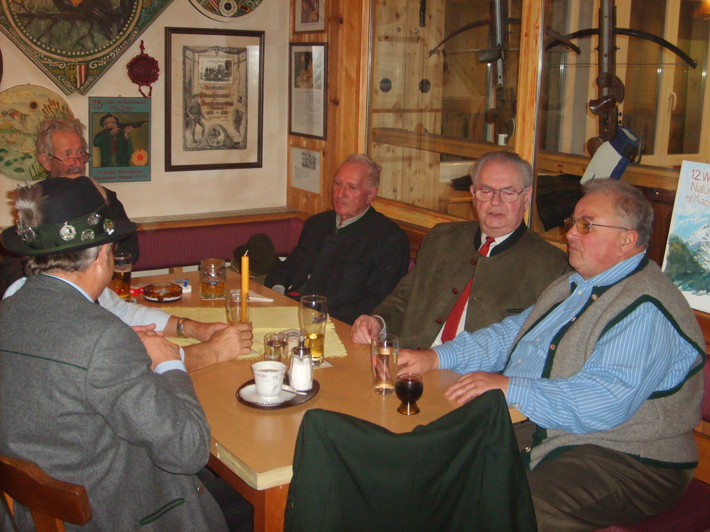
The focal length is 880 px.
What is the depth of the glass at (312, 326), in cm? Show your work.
Edge pixels: (313, 295), (313, 365)
Real size ≈ 19.8 cm
Size in pixels = 365 − 295 = 70 px
Depth = focal length × real size / size in pixels = 880 × 19.8 / 70 = 248.9 cm
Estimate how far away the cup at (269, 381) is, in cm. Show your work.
Edge pixels: (269, 361), (269, 397)
Real size ≈ 9.0 cm
Size in pixels = 397 − 361 = 36 px
Depth = focal length × real size / size in pixels = 880 × 9.0 / 36 = 220.0 cm
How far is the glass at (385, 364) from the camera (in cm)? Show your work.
Edge pixels: (384, 334), (384, 394)
Real size ≈ 15.5 cm
Size in pixels = 394 − 334 = 60 px
Depth = focal length × real size / size in pixels = 880 × 15.5 / 60 = 227.3 cm
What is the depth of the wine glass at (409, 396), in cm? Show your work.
Edge pixels: (409, 373), (409, 415)
Real size ≈ 10.0 cm
Size in pixels = 415 − 373 = 42 px
Depth = focal length × real size / size in pixels = 880 × 10.0 / 42 = 209.5 cm
